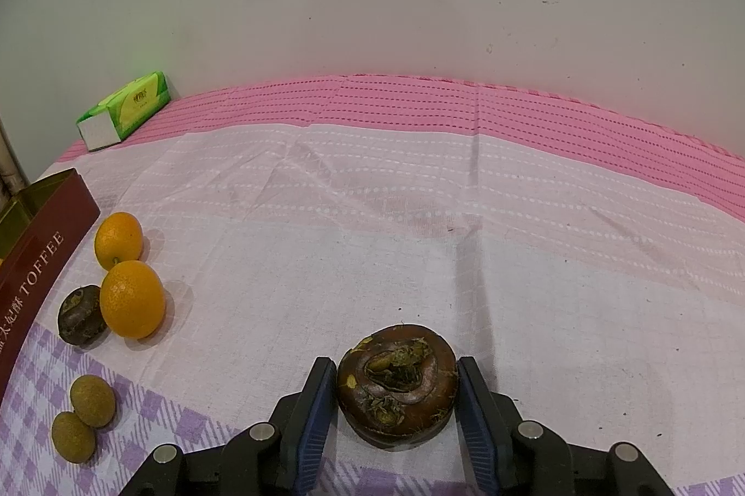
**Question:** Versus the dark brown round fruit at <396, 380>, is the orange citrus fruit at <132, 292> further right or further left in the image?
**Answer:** left

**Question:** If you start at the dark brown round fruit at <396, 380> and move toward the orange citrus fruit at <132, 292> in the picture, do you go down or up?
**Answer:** up

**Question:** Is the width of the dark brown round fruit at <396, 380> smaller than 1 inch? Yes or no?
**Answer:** no

